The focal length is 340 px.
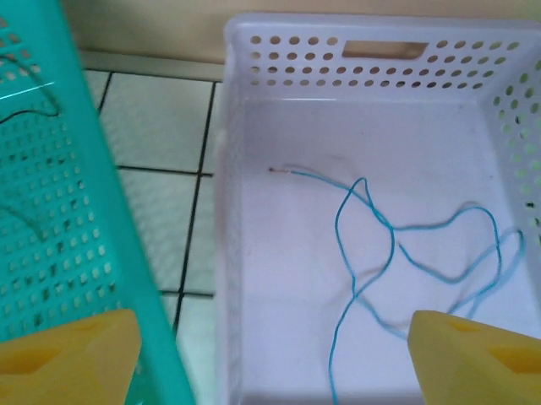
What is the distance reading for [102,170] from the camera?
0.172 meters

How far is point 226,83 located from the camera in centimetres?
22.3

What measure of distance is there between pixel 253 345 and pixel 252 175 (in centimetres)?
13.5

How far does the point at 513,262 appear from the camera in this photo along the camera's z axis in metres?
0.273

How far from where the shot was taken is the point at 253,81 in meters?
0.293

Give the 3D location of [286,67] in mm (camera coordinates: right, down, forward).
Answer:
(15, -115, 281)

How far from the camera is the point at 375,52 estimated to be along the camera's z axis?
0.894ft

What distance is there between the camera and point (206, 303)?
25.2 cm

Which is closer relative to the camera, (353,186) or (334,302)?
(334,302)

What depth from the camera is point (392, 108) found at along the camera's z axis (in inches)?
12.45

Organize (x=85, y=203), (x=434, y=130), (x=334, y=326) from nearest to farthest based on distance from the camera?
(x=334, y=326) → (x=85, y=203) → (x=434, y=130)

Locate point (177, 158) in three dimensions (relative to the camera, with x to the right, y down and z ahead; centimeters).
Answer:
(-8.0, -4.1, 29.3)

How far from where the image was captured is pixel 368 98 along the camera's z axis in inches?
12.39

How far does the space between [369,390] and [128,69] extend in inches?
13.92

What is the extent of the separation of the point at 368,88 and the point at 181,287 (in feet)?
0.779

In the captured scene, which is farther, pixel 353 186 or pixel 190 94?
pixel 190 94

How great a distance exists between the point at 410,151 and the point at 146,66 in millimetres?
270
